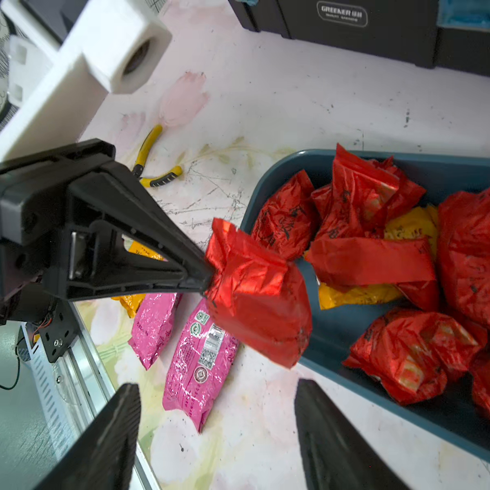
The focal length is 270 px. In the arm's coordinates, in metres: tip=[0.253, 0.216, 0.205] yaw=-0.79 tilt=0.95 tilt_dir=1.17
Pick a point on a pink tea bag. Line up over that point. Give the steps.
Pink tea bag: pixel (206, 351)
Spot straight below the gripper: (314, 375)
Offset right in the picture: about -0.106 m
Offset up in the picture: about 0.019 m
Picture right, in the arm's axes = (cos(yaw), sin(yaw)) = (cos(-0.79), sin(-0.79)) = (0.704, -0.710)
Picture up, in the arm's axes = (-sin(yaw), cos(yaw)) = (0.710, 0.704)
Move = offset right * picture right + offset up * picture up = -0.106 * (0.704, -0.710) + 0.019 * (0.710, 0.704) = (-0.061, 0.089) m
Target = tip + move = (0.253, 0.216) + (-0.061, 0.089) = (0.192, 0.305) m
Distance to move = sqrt((-0.061)^2 + 0.089^2) = 0.108 m
Lined up already (within 0.02 m)? 0.108 >= 0.02, so no
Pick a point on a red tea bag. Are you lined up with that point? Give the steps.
Red tea bag: pixel (257, 295)
Spot straight below the gripper: (314, 375)
Offset right in the picture: about 0.008 m, after correcting for the viewing angle (in raw pixels, the point is left of the landing spot)
Offset up in the picture: about 0.038 m
Picture right, in the arm's axes = (cos(yaw), sin(yaw)) = (cos(-0.79), sin(-0.79)) = (0.704, -0.710)
Picture up, in the arm's axes = (-sin(yaw), cos(yaw)) = (0.710, 0.704)
Move = offset right * picture right + offset up * picture up = 0.008 * (0.704, -0.710) + 0.038 * (0.710, 0.704) = (0.033, 0.021) m
Target = tip + move = (0.253, 0.216) + (0.033, 0.021) = (0.286, 0.237) m
Distance to move = sqrt(0.033^2 + 0.021^2) = 0.039 m
Lined up (within 0.02 m)? 0.039 >= 0.02, so no
